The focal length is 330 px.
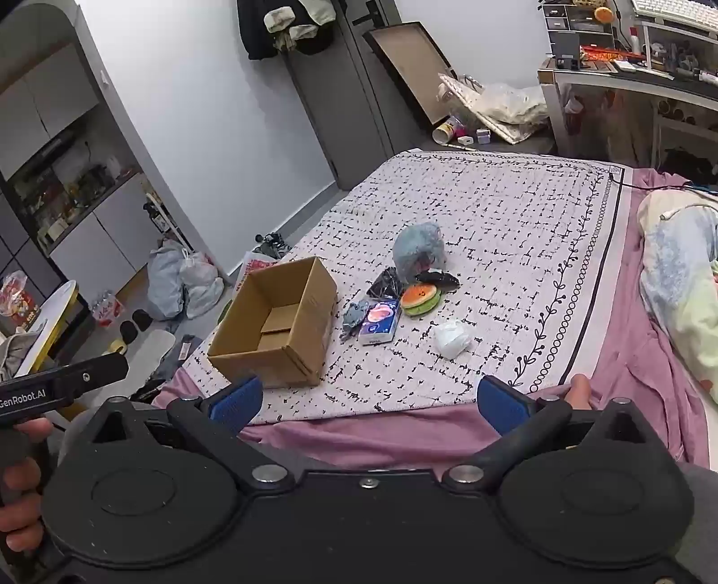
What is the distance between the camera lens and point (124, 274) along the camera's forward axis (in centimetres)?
211.4

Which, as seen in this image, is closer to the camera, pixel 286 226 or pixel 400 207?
pixel 400 207

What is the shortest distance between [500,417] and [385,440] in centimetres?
29.4

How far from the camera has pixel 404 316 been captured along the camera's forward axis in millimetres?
502

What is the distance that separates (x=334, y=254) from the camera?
0.707 m

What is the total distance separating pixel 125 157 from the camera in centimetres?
194.7

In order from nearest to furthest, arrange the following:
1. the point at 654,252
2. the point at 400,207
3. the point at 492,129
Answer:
the point at 654,252 → the point at 400,207 → the point at 492,129

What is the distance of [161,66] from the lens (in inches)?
39.74

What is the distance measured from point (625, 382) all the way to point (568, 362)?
8.4 centimetres

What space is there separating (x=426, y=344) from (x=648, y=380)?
29.5cm

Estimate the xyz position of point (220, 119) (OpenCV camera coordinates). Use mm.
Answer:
(-719, -856, 1342)

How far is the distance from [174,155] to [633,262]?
5.383 ft

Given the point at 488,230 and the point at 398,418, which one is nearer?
the point at 398,418

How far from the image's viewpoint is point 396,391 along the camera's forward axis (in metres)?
0.413

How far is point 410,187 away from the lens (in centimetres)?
79.6

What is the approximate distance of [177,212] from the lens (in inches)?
55.00

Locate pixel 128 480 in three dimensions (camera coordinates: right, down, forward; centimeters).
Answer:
(-4.4, 3.4, 4.3)

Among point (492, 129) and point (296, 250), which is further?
point (492, 129)

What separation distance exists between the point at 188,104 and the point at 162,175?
0.354 metres

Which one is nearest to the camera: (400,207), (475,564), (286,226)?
(475,564)

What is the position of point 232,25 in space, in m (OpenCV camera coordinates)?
(-0.682, -1.357, 1.159)

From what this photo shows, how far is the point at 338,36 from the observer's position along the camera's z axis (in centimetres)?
122.4

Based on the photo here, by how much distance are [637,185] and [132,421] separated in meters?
0.822
